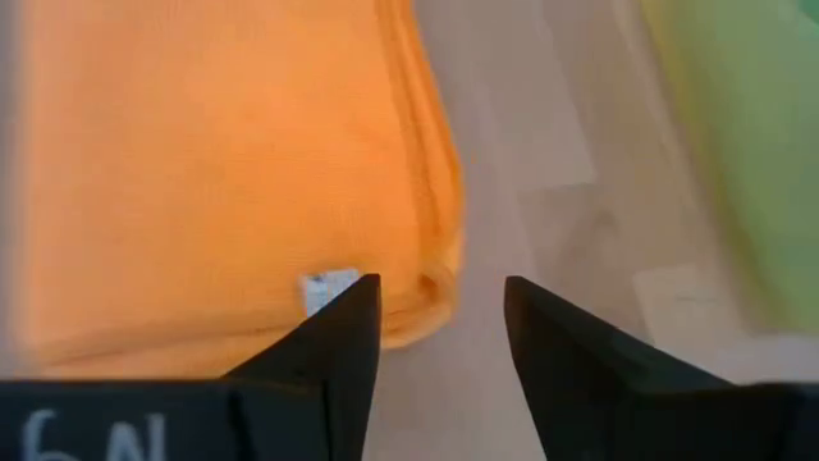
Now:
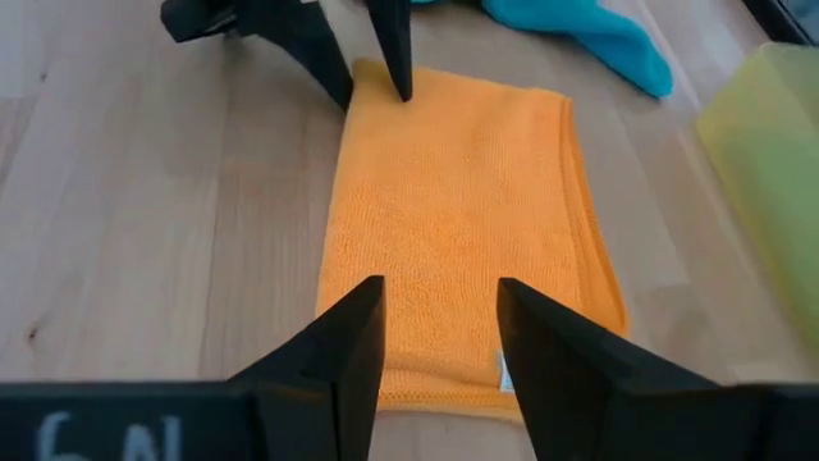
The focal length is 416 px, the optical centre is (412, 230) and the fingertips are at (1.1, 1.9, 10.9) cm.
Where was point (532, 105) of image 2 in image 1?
out of view
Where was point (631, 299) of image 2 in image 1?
[511, 198]
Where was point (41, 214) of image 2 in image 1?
out of view
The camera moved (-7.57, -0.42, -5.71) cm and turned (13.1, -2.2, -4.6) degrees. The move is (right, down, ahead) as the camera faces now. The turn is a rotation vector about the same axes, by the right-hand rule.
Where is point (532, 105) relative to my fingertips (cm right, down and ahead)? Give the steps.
Same point in image 1: out of view, so can't triangulate
Depth by eye ≈ 28.6 cm
Right of the camera = (x − centre x) × depth / focal length = (532 − 412) × 28.6 / 416 = 8.2 cm
Down from the camera = (y − centre y) × depth / focal length = (105 − 230) × 28.6 / 416 = -8.6 cm
From the fingertips = (right, down, depth) − fingertips = (8.2, -8.6, 28.6) − (1.1, 1.9, 10.9) = (7.1, -10.5, 17.7) cm
Between the fingers? no
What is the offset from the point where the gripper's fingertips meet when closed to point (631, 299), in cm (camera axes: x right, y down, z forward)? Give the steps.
Same point in image 1: (511, 198)
Lens distortion: small
With the camera's turn undone = (511, 198) rotated by (-13.1, 2.2, 4.6) degrees = (528, 303)
Parallax in x = 528 − 631 = -103 px
Pixels from centre = 528 − 412 = 116 px
Depth = (focal length × move right − pixels from centre × move ahead) / parallax = (416 × (-7.57) − 116 × (-5.71)) / (-103) = (-3149.12 − (-662.36)) / (-103) = -2486.76 / (-103) = 24.1 cm
Right of the camera ≈ 12.8 cm
Down from the camera ≈ 4.0 cm
From the fingertips = (right, down, depth) − fingertips = (12.8, 4.0, 24.1) − (1.1, 1.9, 10.9) = (11.7, 2.1, 13.2) cm
Between the fingers? no
